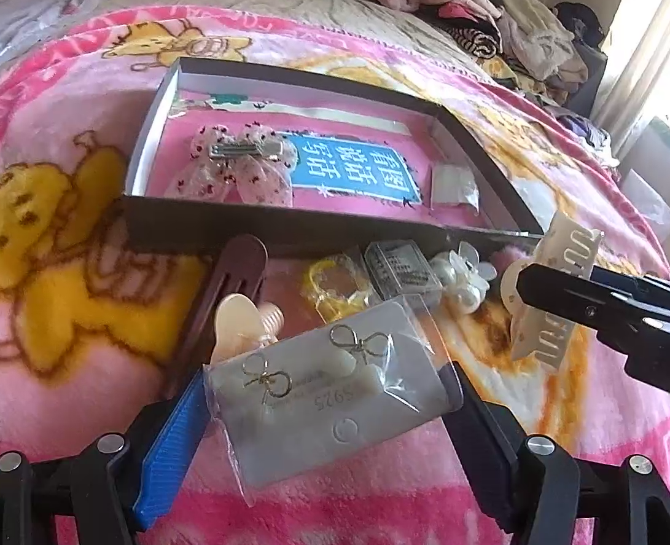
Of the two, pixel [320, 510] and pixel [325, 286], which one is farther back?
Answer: pixel [325, 286]
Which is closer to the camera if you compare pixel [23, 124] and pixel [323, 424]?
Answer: pixel [323, 424]
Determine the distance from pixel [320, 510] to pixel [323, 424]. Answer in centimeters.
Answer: about 7.9 centimeters
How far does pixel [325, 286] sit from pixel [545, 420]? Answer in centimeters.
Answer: about 17.1 centimeters
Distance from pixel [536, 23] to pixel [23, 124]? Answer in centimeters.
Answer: about 197.6 centimeters
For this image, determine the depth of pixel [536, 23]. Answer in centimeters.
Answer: about 133.4 centimeters
